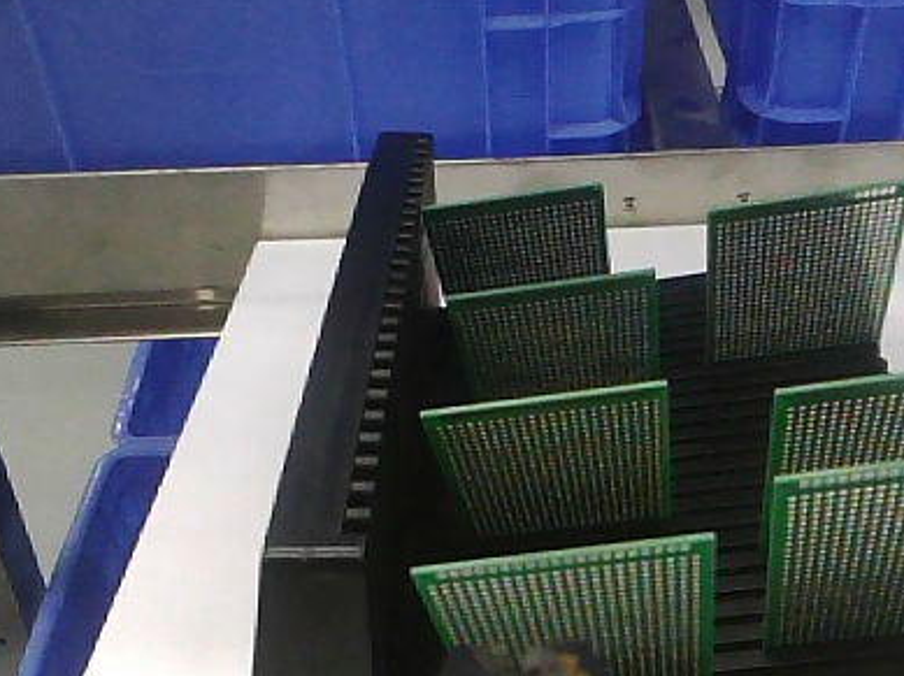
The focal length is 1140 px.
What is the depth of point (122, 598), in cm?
36.1
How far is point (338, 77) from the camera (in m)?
0.54
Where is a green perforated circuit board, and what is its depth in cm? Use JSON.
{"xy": [633, 598], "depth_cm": 24.6}
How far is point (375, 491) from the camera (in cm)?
24.6
